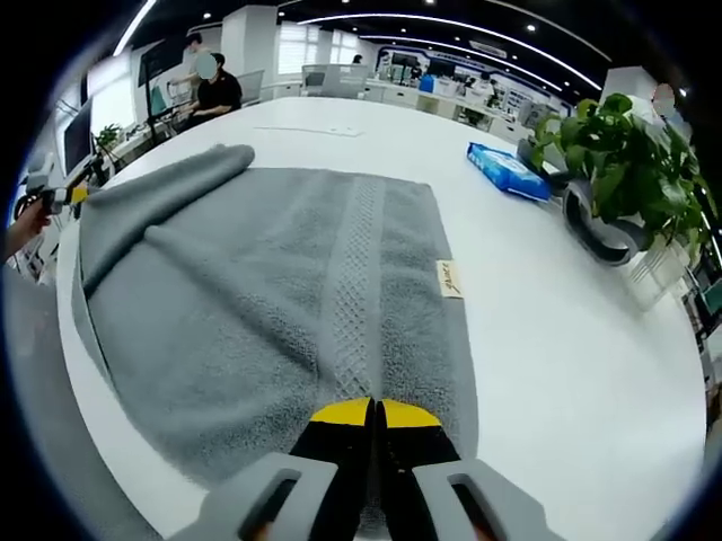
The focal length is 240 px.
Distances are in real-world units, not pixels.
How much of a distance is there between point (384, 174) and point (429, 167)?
91 millimetres

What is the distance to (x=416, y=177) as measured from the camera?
0.295m

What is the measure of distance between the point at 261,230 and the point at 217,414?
0.495 feet

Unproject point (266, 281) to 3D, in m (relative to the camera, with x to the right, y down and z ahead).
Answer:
(-0.071, -0.005, 0.151)

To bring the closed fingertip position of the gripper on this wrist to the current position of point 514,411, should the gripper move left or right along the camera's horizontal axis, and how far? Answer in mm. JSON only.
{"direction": "right", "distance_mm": 80}

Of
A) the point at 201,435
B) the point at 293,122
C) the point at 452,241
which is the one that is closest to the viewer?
the point at 201,435

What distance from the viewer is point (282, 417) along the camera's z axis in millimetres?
101

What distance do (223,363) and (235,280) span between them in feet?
0.201

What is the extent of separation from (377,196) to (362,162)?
0.113 meters

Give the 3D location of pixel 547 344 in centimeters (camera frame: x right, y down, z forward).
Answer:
(14.3, 4.5, 15.1)

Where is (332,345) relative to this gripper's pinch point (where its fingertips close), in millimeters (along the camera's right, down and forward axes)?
(-33, -24, 2)

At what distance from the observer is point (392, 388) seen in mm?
117

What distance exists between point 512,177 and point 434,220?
8.39 inches

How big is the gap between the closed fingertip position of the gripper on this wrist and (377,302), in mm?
53

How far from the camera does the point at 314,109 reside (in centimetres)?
60.6

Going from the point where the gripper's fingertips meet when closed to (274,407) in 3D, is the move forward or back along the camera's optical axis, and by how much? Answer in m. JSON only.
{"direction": "back", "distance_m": 0.024}

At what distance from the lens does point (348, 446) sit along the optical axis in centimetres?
6.7

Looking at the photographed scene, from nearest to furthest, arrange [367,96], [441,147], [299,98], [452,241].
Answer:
[452,241], [441,147], [299,98], [367,96]

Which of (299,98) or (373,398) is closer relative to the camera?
(373,398)

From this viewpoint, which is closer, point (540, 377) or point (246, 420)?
point (246, 420)

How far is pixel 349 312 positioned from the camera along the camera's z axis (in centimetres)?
14.4

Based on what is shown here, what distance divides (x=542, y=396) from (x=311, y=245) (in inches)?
8.13

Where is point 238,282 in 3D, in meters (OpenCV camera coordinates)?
(-0.092, -0.005, 0.147)

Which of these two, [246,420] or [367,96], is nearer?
[246,420]

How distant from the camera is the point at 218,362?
112 mm

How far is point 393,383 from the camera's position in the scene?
0.389 ft

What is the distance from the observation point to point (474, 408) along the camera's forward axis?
0.371 feet
